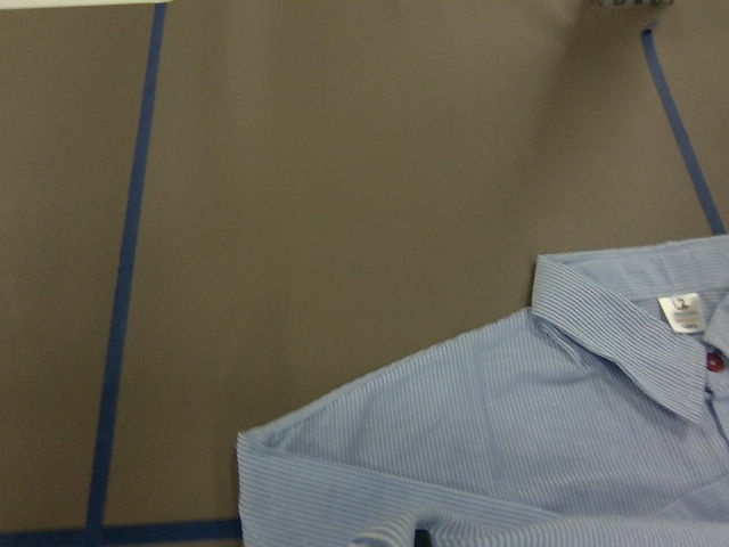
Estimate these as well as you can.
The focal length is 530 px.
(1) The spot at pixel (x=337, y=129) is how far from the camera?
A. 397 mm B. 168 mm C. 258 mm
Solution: A.
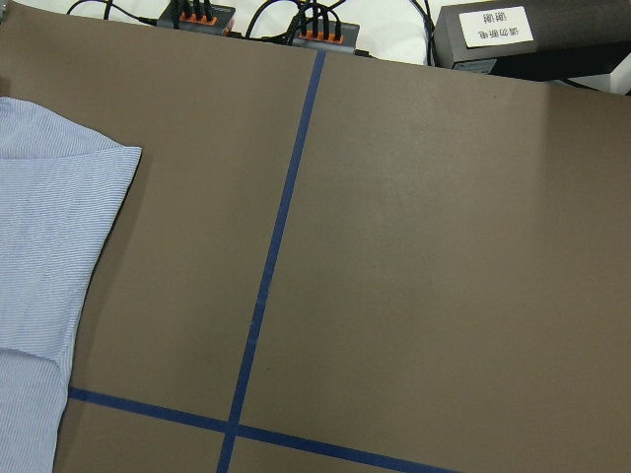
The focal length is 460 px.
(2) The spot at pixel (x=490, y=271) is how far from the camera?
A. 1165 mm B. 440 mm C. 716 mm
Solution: B.
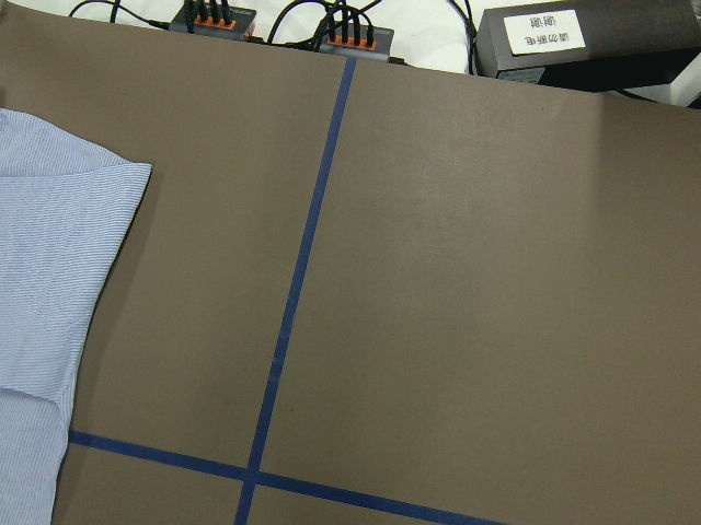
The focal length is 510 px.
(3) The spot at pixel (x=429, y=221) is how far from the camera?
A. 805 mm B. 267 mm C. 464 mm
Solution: C.
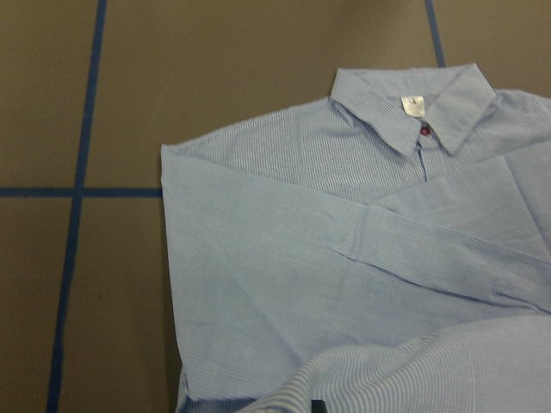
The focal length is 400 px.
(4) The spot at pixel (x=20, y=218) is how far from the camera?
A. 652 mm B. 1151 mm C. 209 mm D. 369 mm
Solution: D.
